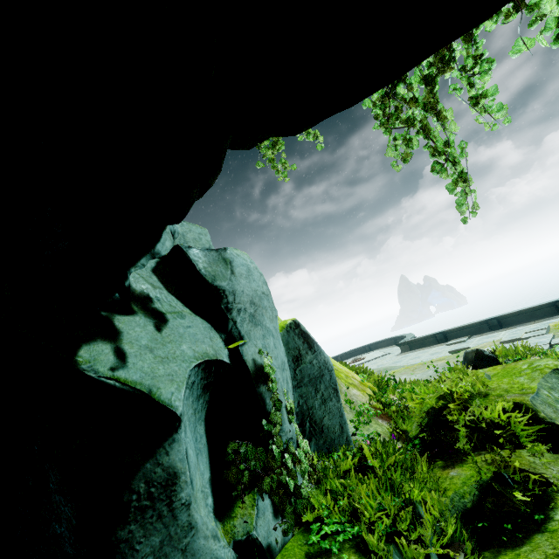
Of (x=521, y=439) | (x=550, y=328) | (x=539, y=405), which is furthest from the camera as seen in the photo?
(x=550, y=328)

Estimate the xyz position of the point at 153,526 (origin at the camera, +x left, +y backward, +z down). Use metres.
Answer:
(1.14, -2.54, 2.24)

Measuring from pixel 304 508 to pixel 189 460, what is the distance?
1927 mm

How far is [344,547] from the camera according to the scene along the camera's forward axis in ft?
9.80

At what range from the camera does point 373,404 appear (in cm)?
712

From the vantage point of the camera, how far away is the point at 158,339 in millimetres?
3363

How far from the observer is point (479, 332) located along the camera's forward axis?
65.5 ft

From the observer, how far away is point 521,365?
5.58 m

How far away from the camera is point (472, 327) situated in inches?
798

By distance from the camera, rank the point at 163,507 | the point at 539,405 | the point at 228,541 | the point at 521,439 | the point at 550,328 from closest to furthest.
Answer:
the point at 163,507
the point at 228,541
the point at 521,439
the point at 539,405
the point at 550,328

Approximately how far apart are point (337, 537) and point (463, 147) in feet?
17.2

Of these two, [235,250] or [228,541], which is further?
[235,250]

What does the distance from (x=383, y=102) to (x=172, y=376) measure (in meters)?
5.23

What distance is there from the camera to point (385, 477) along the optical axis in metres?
3.57

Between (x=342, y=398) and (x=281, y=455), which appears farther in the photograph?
(x=342, y=398)

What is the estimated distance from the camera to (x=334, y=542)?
308 centimetres

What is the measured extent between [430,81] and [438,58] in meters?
0.32

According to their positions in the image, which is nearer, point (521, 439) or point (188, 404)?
point (188, 404)

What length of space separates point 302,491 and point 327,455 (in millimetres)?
1213

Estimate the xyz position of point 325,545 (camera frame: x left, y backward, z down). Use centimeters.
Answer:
(-49, -299, 284)

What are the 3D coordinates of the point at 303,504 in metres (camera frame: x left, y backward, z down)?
(-0.32, -3.67, 2.96)

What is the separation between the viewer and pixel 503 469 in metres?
3.61

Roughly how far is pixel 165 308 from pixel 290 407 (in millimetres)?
2435
